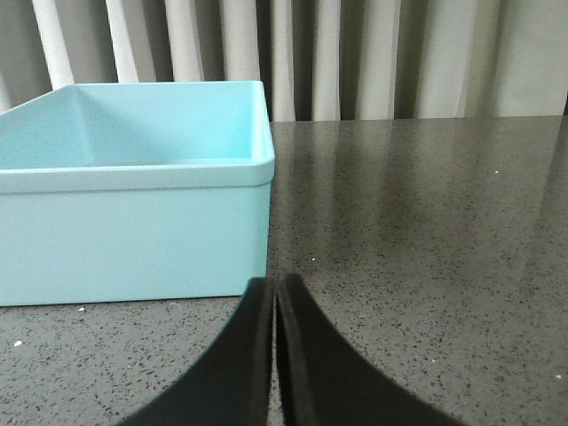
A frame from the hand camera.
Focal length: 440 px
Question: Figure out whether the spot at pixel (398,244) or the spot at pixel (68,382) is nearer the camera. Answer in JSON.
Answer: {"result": "spot at pixel (68,382)"}

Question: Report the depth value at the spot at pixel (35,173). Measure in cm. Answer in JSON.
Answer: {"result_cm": 24.8}

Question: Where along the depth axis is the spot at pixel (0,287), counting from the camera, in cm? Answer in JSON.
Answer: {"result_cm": 29.2}

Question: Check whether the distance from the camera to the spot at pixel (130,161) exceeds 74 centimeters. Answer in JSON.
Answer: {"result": false}

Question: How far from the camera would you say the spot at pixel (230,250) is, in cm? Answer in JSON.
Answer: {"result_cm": 28.5}

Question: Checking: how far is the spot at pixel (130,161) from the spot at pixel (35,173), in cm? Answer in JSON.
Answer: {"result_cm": 32.7}

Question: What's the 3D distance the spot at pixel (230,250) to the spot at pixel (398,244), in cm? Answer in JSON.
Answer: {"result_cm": 16.1}

